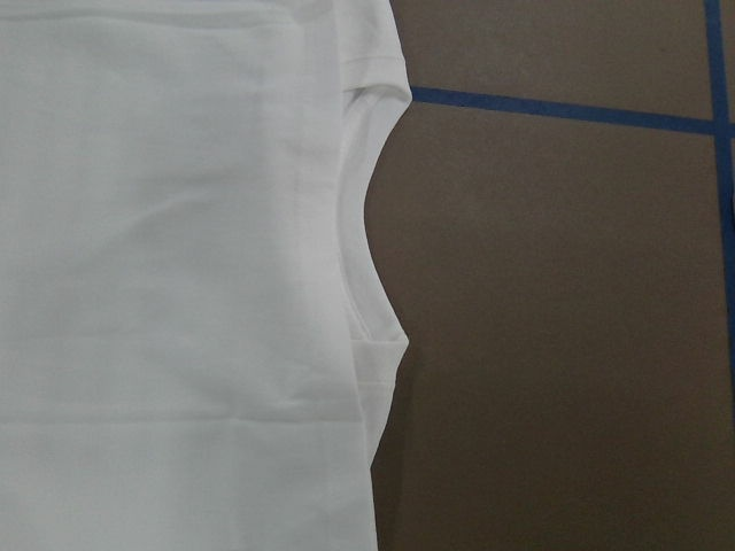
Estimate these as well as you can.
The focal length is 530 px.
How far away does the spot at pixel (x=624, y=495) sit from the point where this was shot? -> Maybe 10.2 in.
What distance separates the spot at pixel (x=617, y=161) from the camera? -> Estimated at 12.1 in.
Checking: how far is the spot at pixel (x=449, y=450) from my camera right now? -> Approximately 10.3 in.
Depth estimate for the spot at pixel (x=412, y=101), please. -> 12.3 in or so.
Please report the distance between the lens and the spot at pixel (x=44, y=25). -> 12.3 in, roughly.
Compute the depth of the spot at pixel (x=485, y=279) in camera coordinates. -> About 11.2 in from the camera.
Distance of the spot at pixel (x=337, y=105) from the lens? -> 12.1 in.
